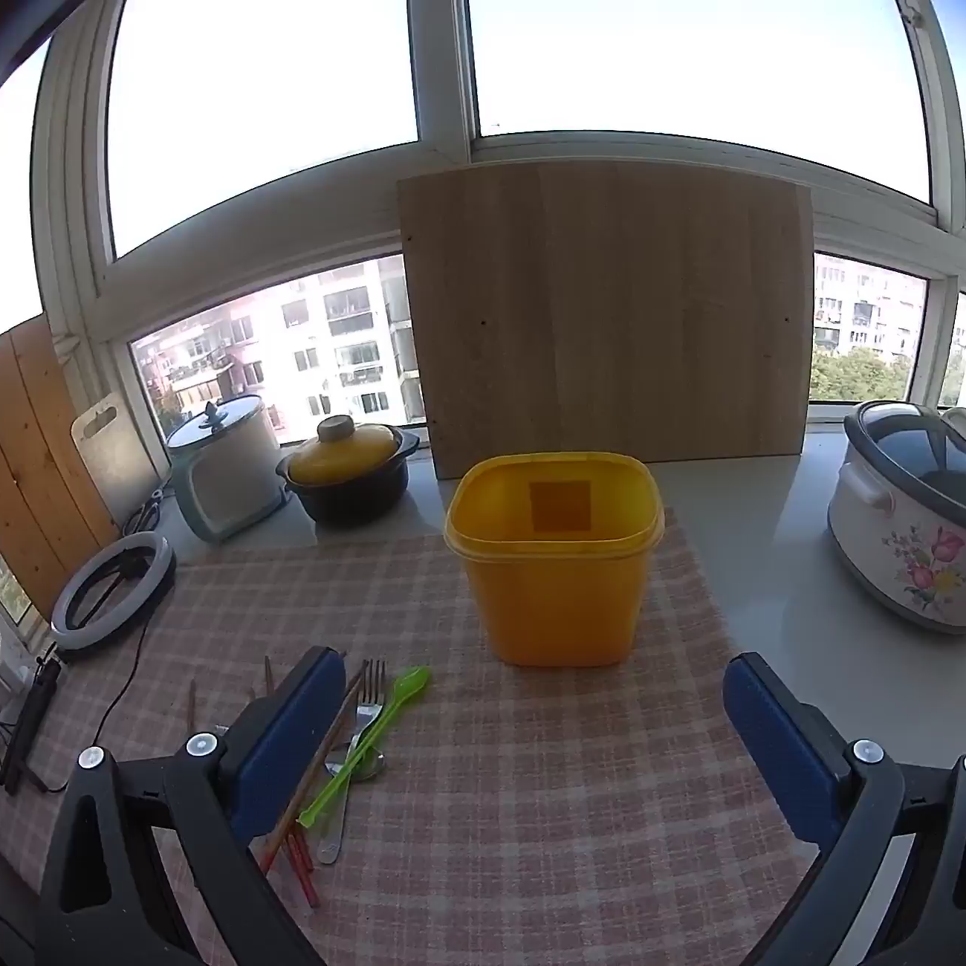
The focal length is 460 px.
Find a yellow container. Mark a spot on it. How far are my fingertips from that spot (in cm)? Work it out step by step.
Where the fingertips would meet: at (534, 642), depth ≈ 12.9 cm
Yellow container: at (553, 565), depth ≈ 28.0 cm
Ahead = object depth − fingertip depth = 28.0 − 12.9 = 15.1 cm
Right of the fingertips ≈ 1.3 cm
Down from the fingertips ≈ -0.6 cm
Total distance = √(ahead² + right² + down²) = √(15.1² + 1.3² + (-0.6)²) = 15.2 cm
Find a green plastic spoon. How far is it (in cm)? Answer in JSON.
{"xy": [371, 733], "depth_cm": 31.2}
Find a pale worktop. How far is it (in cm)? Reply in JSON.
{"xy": [788, 536], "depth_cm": 47.1}
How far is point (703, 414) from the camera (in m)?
0.587
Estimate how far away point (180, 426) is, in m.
0.543
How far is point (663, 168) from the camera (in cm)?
42.6
